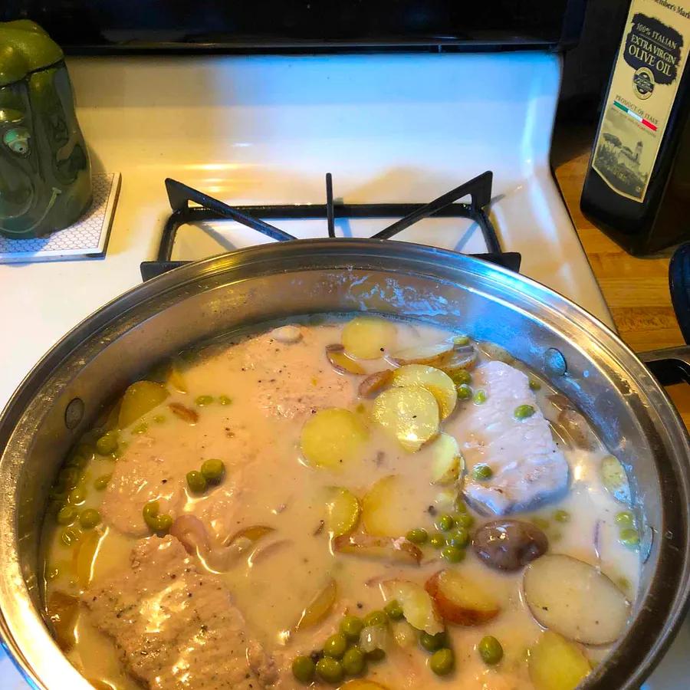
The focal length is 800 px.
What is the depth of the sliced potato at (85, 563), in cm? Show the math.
Edge pixels: (93, 530), (80, 588)
True span ≈ 2.9 cm
Span in the image = √((93 − 80)² + (588 − 530)²) = 59 px
Depth = focal length × true span ÷ span in the image = 800 × 2.9 ÷ 59 = 39.3 cm
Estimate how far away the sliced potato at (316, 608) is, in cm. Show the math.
Edge pixels: (336, 582), (295, 630)
True span ≈ 2.9 cm
Span in the image = √((336 − 295)² + (630 − 582)²) = 63 px
Depth = focal length × true span ÷ span in the image = 800 × 2.9 ÷ 63 = 36.8 cm
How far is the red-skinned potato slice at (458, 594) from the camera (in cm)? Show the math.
Edge pixels: (432, 600), (497, 601)
True span ≈ 3.0 cm
Span in the image = √((497 − 432)² + (601 − 600)²) = 65 px
Depth = focal length × true span ÷ span in the image = 800 × 3.0 ÷ 65 = 36.9 cm
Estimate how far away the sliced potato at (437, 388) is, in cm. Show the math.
Edge pixels: (397, 368), (455, 409)
True span ≈ 4.0 cm
Span in the image = √((455 − 397)² + (409 − 368)²) = 71 px
Depth = focal length × true span ÷ span in the image = 800 × 4.0 ÷ 71 = 45.1 cm
